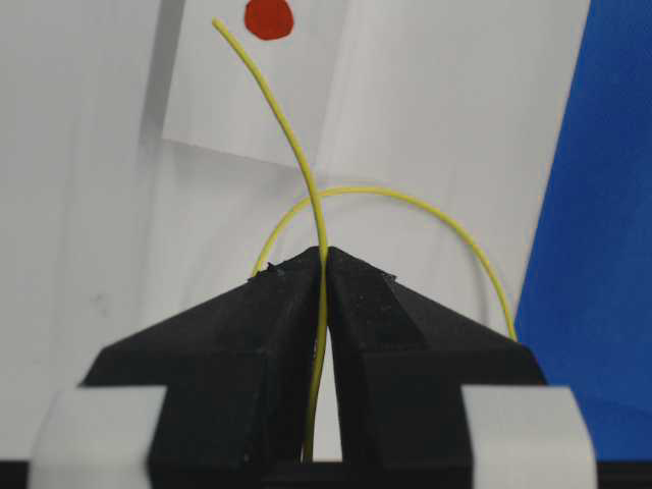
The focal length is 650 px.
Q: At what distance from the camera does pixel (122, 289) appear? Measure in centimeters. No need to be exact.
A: 25 cm.
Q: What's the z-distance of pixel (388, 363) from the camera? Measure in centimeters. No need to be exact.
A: 7 cm.
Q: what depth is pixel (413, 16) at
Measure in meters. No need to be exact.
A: 0.25 m.
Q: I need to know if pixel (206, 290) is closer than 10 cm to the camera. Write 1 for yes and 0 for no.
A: 0
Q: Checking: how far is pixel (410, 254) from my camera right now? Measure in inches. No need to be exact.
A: 10 in.
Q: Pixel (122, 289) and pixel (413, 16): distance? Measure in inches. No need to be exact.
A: 6 in.
